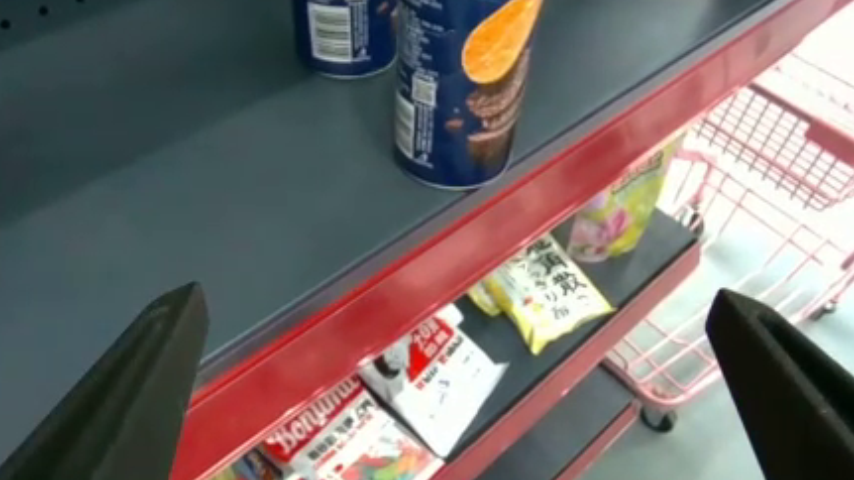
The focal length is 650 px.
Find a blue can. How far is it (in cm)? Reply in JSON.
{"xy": [468, 8], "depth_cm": 28.3}
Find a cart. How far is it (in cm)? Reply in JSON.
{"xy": [813, 157], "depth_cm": 77.8}
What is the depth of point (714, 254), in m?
1.612
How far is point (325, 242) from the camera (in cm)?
32.9
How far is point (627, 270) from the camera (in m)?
0.887
